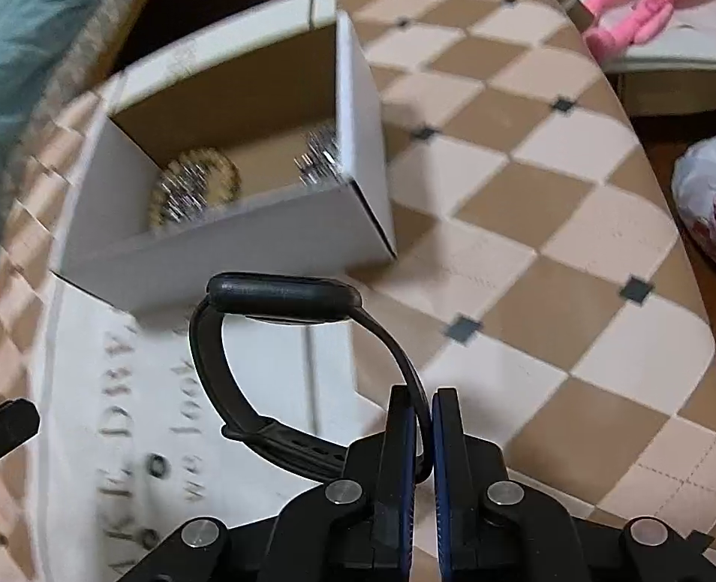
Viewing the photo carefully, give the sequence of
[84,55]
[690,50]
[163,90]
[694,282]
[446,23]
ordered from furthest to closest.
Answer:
[84,55]
[690,50]
[446,23]
[163,90]
[694,282]

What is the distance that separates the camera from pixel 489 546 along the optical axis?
6.4 cm

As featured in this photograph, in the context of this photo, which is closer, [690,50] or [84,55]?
[690,50]

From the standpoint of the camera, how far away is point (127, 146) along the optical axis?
0.925 feet

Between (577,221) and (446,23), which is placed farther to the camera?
(446,23)

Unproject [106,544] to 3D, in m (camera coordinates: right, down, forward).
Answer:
(-0.159, 0.152, 0.222)

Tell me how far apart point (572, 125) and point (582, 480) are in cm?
18.6

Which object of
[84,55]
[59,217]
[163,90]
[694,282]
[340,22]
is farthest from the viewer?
[84,55]

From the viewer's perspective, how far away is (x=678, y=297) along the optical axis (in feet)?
0.571

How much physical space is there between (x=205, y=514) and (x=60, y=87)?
2.142 ft

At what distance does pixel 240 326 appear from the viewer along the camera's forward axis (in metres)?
0.245

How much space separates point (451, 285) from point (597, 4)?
2.102ft

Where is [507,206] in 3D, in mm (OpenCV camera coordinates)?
(74, -43, 221)

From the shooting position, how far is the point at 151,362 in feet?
0.844

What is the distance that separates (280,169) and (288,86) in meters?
0.052

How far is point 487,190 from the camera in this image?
22.8 cm

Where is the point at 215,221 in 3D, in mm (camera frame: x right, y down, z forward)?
(-61, -29, 187)

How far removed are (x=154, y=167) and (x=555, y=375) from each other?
0.971ft

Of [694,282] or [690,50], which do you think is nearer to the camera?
[694,282]

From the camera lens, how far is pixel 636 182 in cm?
20.1

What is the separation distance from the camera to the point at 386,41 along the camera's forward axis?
0.301 metres

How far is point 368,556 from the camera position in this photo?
0.065m

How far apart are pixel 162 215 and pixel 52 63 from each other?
1.664 feet
